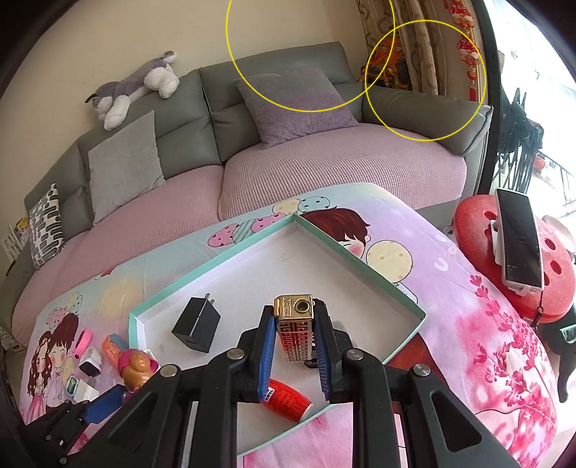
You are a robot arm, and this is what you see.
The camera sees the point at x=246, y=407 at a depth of 0.171 m.
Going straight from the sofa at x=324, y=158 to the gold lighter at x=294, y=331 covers 0.524 m.
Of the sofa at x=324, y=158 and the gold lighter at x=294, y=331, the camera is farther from the sofa.
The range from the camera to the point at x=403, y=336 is 0.189 m.
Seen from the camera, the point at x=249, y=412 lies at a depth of 0.167 m.
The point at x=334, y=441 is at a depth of 0.135 m.
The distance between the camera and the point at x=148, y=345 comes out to 0.238 m.
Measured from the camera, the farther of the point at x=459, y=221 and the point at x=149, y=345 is the point at x=459, y=221.
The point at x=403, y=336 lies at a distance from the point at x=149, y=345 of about 0.312 m.
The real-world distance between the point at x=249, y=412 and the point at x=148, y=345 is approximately 0.173 m.
